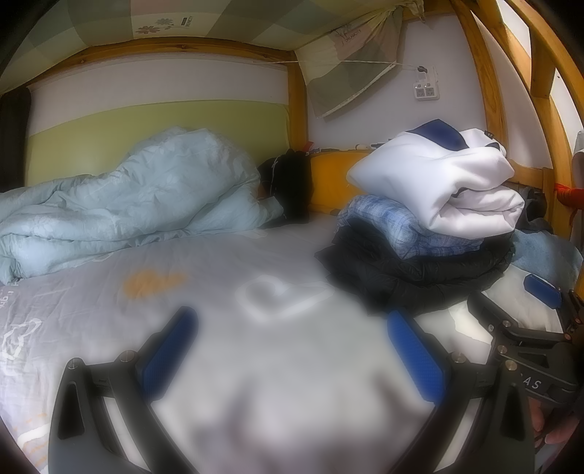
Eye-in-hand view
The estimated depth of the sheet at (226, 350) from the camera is 20.7 cm.
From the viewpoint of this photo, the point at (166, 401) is 13.3 cm away.
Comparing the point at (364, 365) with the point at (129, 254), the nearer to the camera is the point at (364, 365).
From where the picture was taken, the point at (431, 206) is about 18.0 cm away.
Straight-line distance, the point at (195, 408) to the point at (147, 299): 22.9 cm.
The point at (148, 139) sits 73.4 cm from the camera.
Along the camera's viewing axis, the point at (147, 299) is 30.0 cm out.
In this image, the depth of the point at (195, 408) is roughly 13.5 cm.
